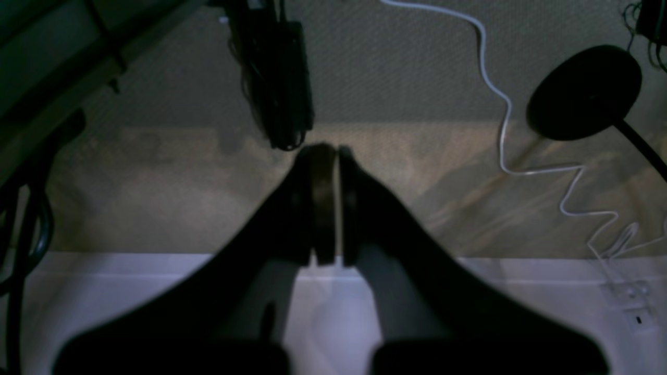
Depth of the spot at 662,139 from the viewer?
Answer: The spot at 662,139 sits about 32 centimetres away.
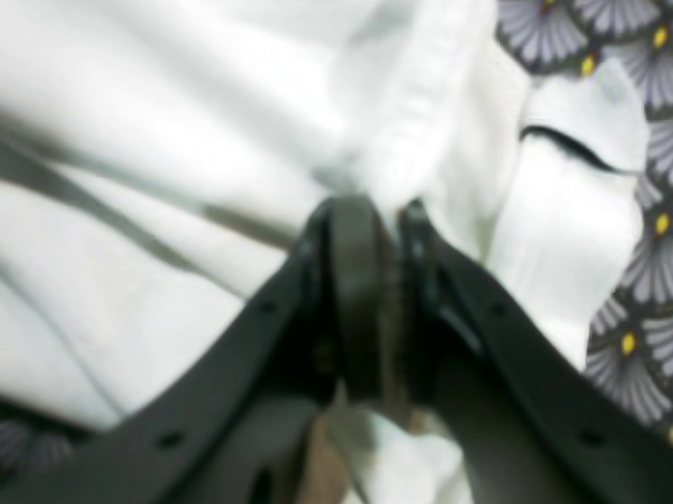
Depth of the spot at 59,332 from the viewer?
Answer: The spot at 59,332 sits about 13 centimetres away.
